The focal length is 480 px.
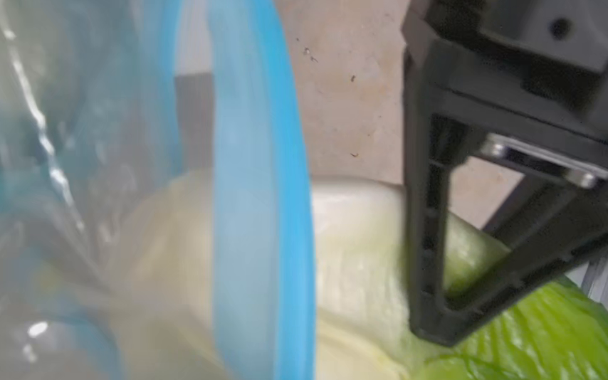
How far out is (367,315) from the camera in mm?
142

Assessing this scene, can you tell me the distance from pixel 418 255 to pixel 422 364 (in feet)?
0.110

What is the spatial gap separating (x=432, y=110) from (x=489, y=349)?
84mm

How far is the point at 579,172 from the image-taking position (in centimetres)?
10.9

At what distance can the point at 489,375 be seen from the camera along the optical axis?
0.488 feet

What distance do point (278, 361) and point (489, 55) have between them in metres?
0.068

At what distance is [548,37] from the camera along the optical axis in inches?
2.75

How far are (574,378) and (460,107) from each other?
0.103 meters

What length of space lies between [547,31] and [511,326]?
105 mm

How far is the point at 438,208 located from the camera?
12.2cm

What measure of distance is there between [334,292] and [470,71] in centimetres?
7.1

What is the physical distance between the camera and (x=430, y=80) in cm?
9.7

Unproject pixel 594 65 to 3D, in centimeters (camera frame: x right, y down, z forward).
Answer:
(4.4, -1.8, 7.2)

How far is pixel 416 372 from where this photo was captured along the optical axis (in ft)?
0.473

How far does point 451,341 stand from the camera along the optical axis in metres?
0.145

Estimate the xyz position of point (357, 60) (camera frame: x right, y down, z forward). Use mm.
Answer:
(37, -83, 322)

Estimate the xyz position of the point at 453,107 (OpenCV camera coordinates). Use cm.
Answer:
(3.0, -1.6, 9.7)

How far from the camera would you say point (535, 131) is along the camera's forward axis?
0.321 feet
